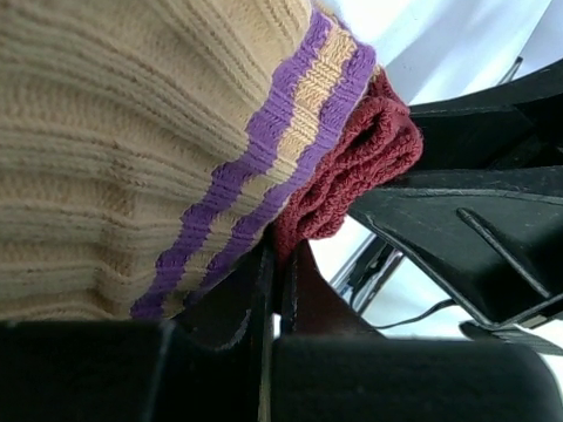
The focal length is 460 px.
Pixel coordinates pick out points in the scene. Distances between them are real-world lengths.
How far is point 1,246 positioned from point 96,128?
2.0cm

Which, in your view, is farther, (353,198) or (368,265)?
(368,265)

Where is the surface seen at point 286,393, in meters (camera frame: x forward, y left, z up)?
(0.032, 0.000, -0.013)

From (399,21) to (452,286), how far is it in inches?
3.55

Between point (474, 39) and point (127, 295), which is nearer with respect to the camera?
point (127, 295)

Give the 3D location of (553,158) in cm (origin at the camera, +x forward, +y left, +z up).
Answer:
(16.2, -10.0, 1.9)

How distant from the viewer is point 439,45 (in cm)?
20.4

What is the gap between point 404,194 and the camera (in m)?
0.130

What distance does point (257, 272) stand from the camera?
0.351ft

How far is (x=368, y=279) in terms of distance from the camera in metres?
0.481

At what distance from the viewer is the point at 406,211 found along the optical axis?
136 millimetres

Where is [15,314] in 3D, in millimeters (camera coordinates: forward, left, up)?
(73, 41, -16)

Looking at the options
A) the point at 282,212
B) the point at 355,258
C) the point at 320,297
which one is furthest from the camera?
the point at 355,258

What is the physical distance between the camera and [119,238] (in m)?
0.080

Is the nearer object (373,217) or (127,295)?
(127,295)

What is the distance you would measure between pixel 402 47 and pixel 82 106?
0.135m

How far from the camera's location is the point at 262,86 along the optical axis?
3.48 inches

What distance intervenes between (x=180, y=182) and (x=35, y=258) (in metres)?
0.027

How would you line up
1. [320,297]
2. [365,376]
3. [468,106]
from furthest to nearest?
1. [468,106]
2. [320,297]
3. [365,376]

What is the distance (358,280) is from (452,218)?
12.61 inches

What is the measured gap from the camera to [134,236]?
0.269 feet

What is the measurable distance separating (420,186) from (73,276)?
0.091m

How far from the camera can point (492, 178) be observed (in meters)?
0.130
